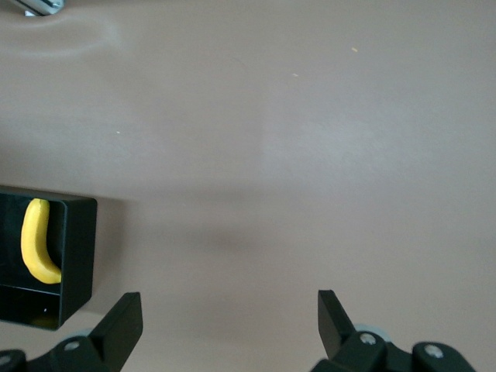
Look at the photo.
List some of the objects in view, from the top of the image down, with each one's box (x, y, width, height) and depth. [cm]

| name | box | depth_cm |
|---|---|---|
| black plastic box | [0, 186, 97, 144] | 62.2 |
| yellow banana | [21, 198, 40, 86] | 59.9 |

